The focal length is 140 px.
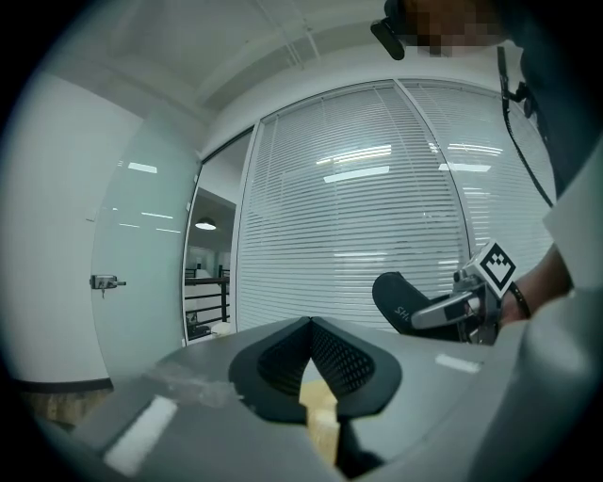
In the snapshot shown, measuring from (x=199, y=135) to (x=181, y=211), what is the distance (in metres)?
1.14

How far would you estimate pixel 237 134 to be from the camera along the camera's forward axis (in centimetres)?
103.6

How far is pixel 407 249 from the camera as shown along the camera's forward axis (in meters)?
0.47

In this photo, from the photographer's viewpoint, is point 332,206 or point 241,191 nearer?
point 332,206

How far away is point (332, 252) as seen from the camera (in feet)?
1.93

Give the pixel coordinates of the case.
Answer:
[398, 298]

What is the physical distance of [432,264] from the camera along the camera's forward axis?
0.42 meters

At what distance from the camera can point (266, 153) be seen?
2.787ft

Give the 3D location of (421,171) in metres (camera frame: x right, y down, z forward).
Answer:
(0.506, -0.306, 0.470)

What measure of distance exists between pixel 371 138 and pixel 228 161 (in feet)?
5.74

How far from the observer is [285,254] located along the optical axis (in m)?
0.67

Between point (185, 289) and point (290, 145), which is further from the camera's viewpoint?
point (185, 289)

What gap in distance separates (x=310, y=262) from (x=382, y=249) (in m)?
0.30

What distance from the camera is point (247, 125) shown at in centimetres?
97.8

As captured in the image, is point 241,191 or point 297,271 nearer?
point 297,271

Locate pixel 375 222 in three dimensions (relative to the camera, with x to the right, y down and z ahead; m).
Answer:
(0.289, -0.081, 0.537)

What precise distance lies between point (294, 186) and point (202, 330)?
2.00m

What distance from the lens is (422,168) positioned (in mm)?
468
